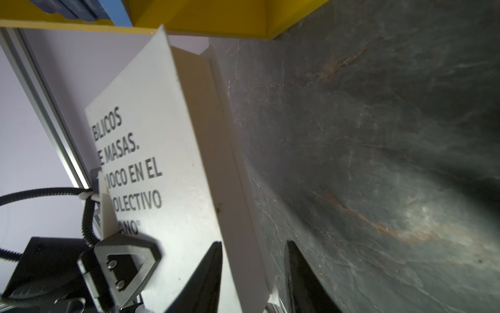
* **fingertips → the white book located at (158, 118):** 97mm
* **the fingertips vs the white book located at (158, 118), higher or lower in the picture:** lower
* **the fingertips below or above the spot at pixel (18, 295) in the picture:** above
